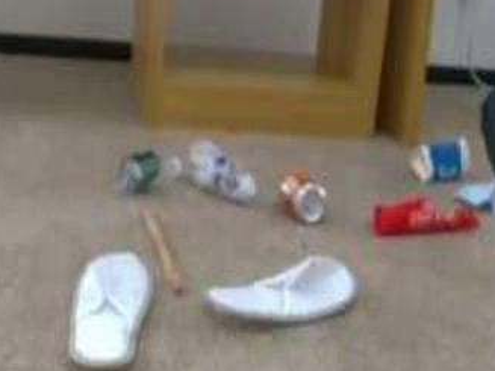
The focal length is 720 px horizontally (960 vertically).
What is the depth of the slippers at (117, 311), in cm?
95.0
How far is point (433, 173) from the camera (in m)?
1.607
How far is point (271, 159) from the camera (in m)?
1.616
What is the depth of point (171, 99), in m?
1.729
